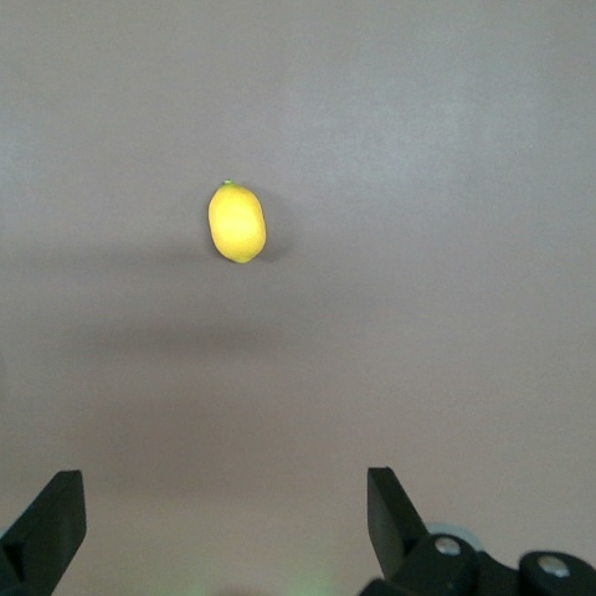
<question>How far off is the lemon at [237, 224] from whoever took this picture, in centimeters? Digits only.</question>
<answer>50.9</answer>
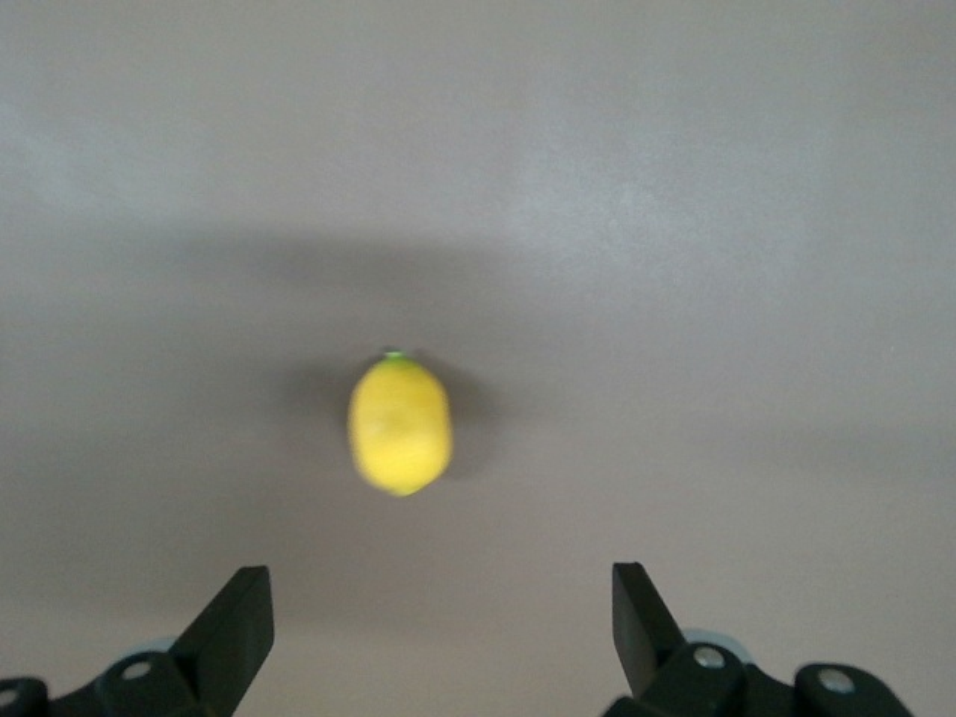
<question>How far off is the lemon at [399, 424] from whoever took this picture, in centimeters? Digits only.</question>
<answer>35.2</answer>
